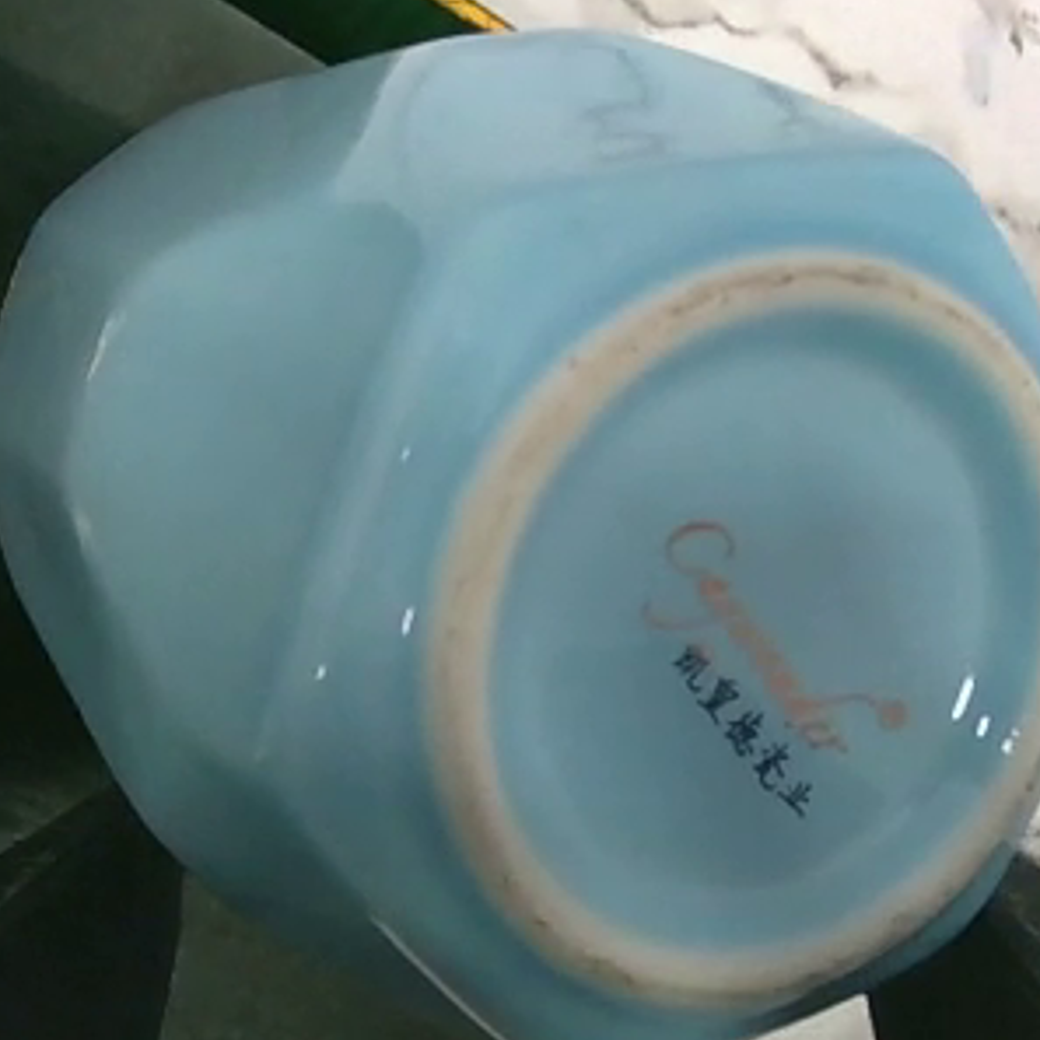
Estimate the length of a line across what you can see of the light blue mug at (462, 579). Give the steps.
True span ≈ 7.1 cm
Endpoints: (108, 757), (1032, 295)
Span in the image = √((1032 − 108)² + (757 − 295)²) = 1033 px
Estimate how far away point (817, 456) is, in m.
0.086
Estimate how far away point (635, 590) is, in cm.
8.3
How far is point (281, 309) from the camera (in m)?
0.085
